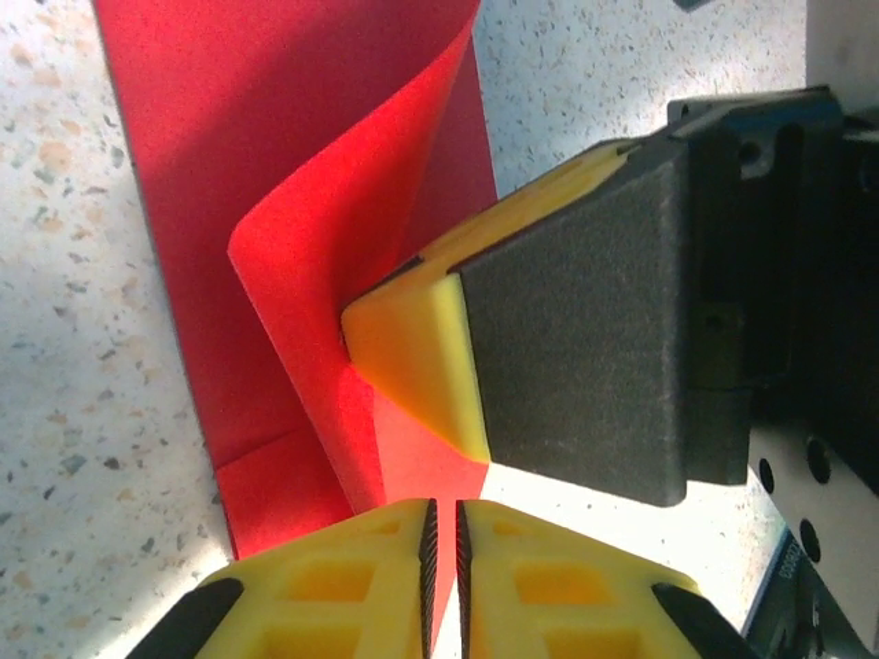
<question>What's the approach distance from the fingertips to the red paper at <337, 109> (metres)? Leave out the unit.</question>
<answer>0.064</answer>
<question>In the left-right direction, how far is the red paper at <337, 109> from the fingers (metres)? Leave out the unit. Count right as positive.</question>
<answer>-0.026</answer>
